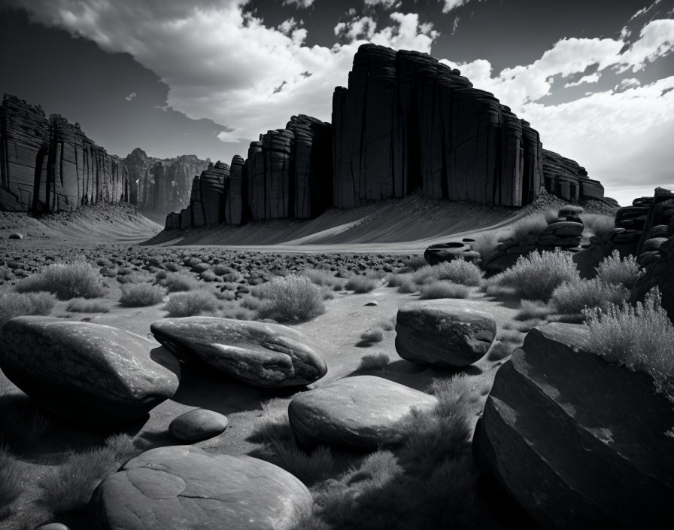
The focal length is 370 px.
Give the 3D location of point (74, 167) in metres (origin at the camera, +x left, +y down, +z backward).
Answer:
(53.07, -19.66, -74.81)

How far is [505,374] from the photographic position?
3.19 m

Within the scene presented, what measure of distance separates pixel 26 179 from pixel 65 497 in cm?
8574

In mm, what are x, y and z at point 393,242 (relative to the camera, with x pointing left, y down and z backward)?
(-5454, -2203, -35594)

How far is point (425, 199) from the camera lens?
40156mm

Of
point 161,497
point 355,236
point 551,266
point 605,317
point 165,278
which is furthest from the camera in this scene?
point 355,236

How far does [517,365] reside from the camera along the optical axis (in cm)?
318

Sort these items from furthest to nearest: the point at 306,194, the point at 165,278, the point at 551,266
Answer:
the point at 306,194 > the point at 165,278 > the point at 551,266

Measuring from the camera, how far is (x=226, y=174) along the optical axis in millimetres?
62969

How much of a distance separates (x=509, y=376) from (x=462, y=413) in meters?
0.98

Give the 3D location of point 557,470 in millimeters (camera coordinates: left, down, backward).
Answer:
(-1446, 1348, -2428)

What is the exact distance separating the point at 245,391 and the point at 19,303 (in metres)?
5.19

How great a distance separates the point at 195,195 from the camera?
61.0 meters

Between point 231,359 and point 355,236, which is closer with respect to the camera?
point 231,359

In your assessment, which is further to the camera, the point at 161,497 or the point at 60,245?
the point at 60,245

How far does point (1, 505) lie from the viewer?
9.11 ft

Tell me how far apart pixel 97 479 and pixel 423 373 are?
409 cm

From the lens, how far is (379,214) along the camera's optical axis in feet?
139

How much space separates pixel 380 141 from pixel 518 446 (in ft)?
148

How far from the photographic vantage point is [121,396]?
3805 millimetres

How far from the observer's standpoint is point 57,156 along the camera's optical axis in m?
70.6

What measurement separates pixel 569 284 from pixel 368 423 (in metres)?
6.55

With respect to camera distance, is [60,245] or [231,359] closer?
[231,359]
